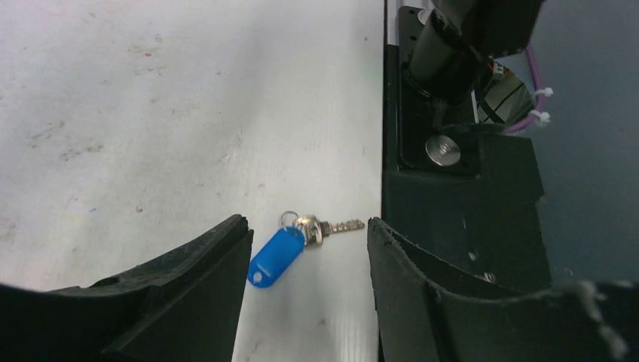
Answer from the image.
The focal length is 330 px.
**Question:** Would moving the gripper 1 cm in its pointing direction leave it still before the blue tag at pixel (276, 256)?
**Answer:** yes

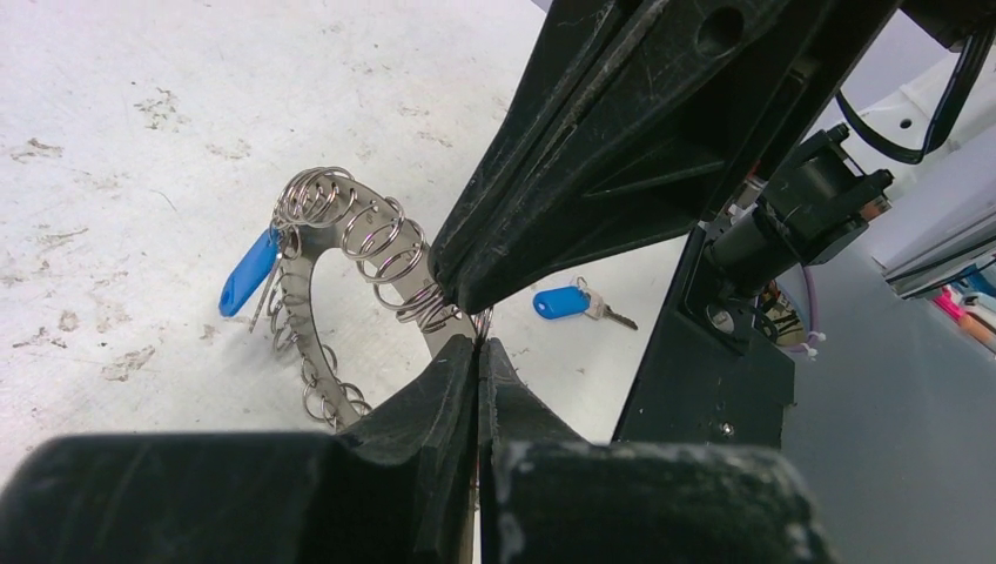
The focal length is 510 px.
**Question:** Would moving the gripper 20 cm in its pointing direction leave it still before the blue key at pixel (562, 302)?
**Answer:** no

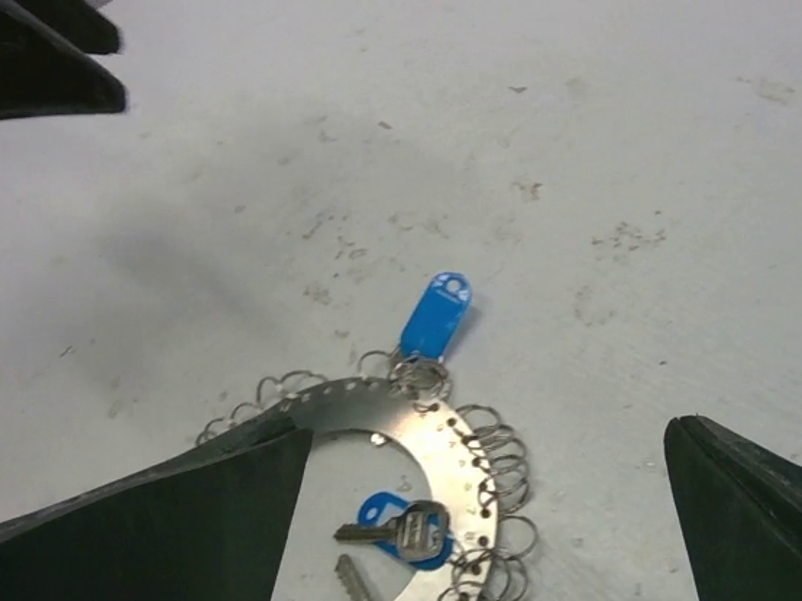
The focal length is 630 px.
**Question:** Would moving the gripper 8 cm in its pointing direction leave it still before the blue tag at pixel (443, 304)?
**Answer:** yes

